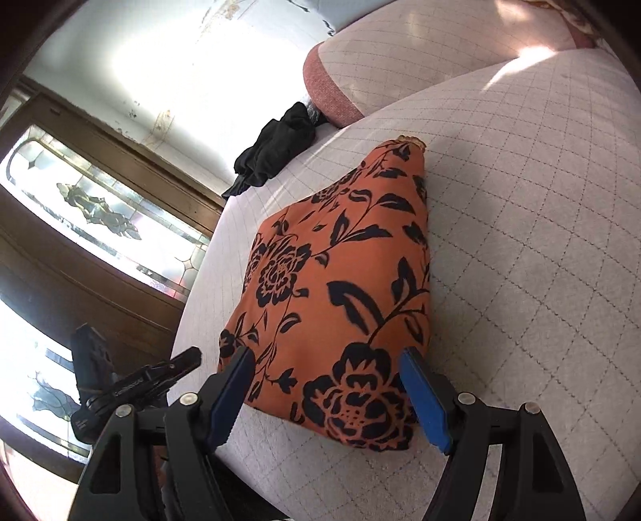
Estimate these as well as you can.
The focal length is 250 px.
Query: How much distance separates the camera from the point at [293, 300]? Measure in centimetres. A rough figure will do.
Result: It's roughly 20 centimetres from the lens.
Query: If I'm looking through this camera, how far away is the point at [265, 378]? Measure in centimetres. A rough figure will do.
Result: Roughly 19 centimetres.
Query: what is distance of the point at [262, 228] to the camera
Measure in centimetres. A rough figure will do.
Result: It's roughly 33 centimetres from the lens.
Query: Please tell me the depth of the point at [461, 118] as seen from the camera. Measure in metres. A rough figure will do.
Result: Depth: 0.25 metres.
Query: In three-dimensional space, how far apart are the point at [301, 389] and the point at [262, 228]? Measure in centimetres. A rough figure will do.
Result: Somewhere around 24 centimetres.
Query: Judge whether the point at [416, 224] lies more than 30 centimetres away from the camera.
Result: nope
